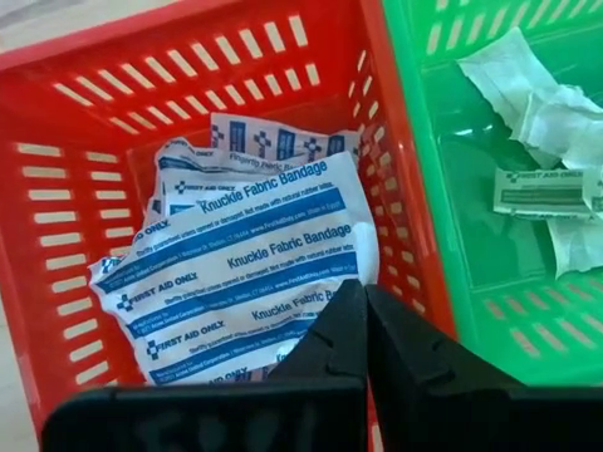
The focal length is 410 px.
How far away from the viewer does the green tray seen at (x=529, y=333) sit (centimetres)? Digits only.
11.5
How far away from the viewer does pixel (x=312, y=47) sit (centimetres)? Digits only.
12.5
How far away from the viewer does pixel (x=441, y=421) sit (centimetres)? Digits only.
5.3
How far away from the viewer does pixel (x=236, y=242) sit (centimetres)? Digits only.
12.6
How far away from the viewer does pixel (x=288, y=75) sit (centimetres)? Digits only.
13.8
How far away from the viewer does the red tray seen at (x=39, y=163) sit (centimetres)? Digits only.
12.9
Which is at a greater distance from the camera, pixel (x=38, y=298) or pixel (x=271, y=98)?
pixel (x=271, y=98)
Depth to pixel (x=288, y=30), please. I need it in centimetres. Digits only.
11.7
